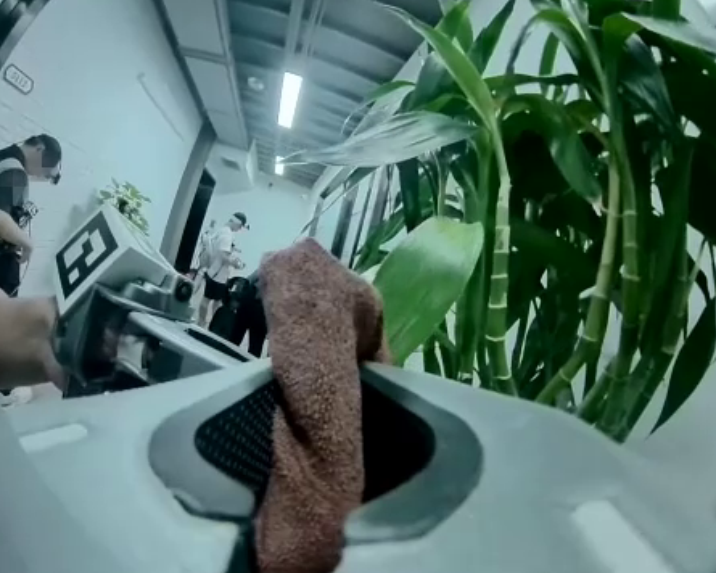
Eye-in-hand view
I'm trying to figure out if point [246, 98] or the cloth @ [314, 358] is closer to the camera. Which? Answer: the cloth @ [314, 358]
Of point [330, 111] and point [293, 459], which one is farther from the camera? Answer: point [330, 111]
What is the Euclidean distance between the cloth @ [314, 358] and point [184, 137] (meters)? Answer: 4.38 m
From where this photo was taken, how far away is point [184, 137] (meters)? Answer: 2.72 m
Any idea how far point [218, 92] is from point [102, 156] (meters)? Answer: 1.60 m
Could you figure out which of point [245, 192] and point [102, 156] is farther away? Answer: point [245, 192]
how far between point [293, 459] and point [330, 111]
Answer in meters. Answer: 3.62 m
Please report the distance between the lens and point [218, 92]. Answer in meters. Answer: 2.08 m
